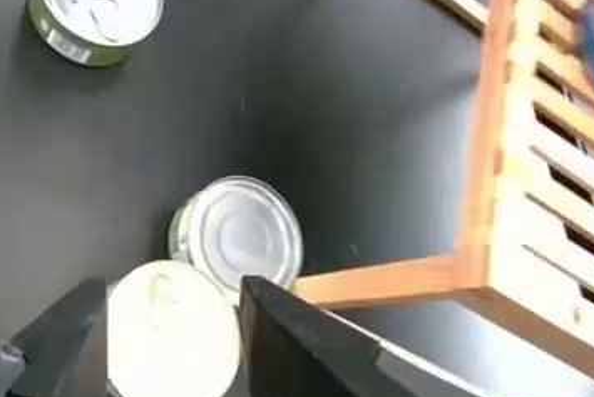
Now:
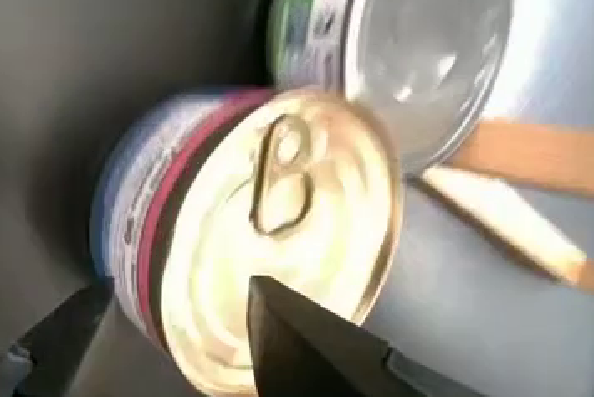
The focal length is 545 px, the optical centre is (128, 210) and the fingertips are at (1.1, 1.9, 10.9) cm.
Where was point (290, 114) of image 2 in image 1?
[158, 270]
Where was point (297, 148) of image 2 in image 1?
[165, 284]
